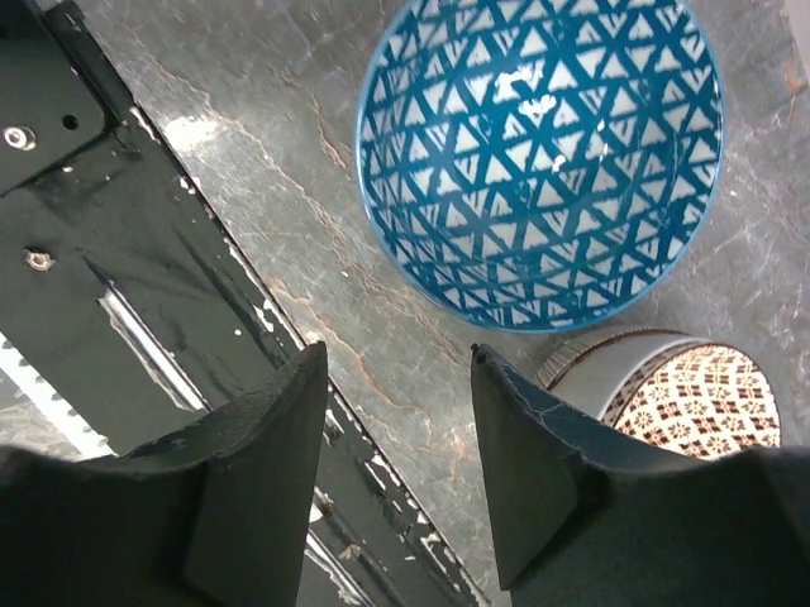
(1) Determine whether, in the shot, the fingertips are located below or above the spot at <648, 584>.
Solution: above
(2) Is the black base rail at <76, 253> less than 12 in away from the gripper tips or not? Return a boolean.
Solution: true
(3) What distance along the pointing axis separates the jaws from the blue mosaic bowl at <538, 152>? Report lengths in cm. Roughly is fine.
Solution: about 9 cm
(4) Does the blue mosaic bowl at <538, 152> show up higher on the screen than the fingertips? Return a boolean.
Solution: true
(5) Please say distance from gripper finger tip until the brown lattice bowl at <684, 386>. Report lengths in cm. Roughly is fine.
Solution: about 17 cm
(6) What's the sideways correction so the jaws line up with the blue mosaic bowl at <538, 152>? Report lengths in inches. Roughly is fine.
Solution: right 2 in
